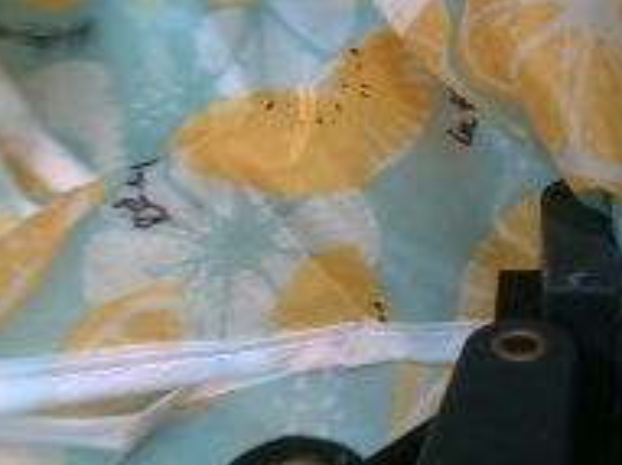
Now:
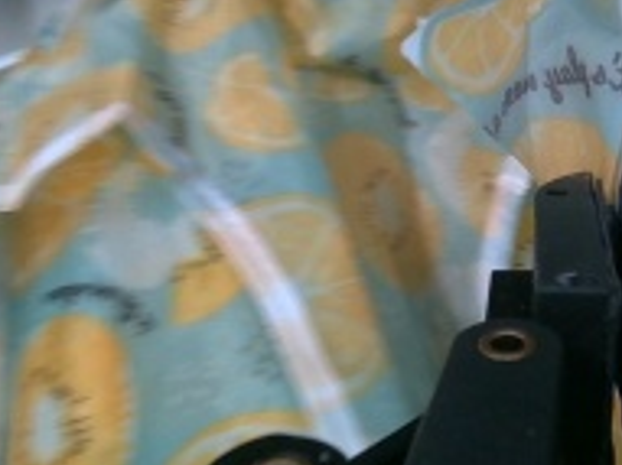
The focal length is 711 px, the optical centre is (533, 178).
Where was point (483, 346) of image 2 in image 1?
on the gripper
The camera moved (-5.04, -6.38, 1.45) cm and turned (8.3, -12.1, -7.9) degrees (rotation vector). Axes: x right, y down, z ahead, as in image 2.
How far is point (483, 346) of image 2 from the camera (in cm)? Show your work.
In image 1: it moves with the camera, so can't triangulate
Estimated depth ~ 7.0 cm
